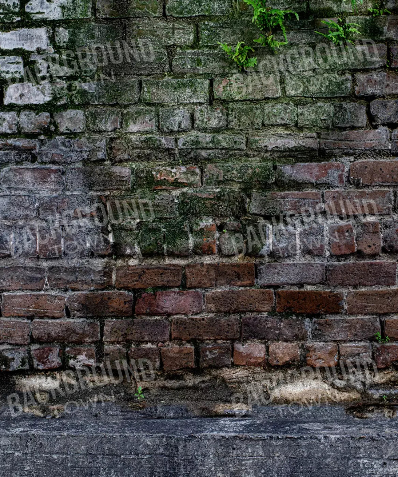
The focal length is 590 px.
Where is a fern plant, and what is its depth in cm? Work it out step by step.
Location: (339, 31)
Edges: (315, 30), (360, 32)
Size in the image = sqrt((360 - 315)^2 + (32 - 30)^2) = 45 px
Physical size ≈ 13.7 cm
Distance = focal length * physical size / size in the image = 590 * 13.7 / 45 = 179.6 cm
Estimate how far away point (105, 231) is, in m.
1.82
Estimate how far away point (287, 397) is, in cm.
179.4
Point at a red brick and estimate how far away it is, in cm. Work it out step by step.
Location: (285, 203)
Edges: (250, 204), (321, 201)
Size in the image = sqrt((321 - 250)^2 + (204 - 201)^2) = 71 px
Physical size ≈ 22.0 cm
Distance = focal length * physical size / size in the image = 590 * 22.0 / 71 = 182.8 cm
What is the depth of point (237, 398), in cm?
180.0
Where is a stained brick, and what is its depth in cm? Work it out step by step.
Location: (309, 301)
Edges: (276, 300), (342, 303)
Size in the image = sqrt((342 - 276)^2 + (303 - 300)^2) = 66 px
Physical size ≈ 20.1 cm
Distance = focal length * physical size / size in the image = 590 * 20.1 / 66 = 179.7 cm
